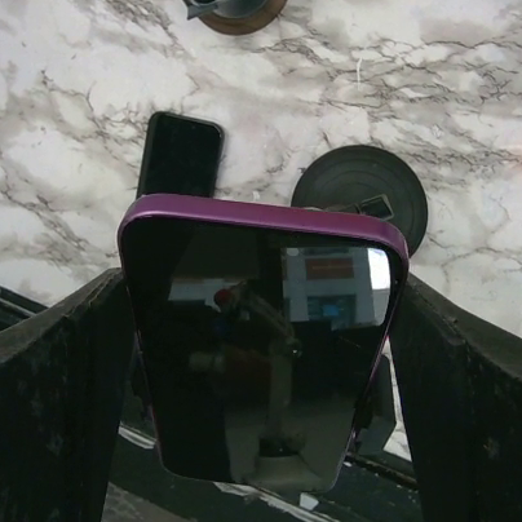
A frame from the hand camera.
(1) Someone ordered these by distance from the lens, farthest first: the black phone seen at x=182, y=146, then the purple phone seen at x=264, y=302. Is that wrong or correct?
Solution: Correct
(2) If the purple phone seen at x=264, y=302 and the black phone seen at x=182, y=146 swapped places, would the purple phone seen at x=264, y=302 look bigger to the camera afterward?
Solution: No
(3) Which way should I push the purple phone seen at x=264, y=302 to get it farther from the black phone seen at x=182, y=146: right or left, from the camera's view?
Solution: Right
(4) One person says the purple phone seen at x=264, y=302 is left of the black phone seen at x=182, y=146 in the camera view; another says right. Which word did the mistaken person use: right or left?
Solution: Left
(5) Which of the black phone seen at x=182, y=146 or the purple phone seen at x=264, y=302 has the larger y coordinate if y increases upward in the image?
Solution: The black phone
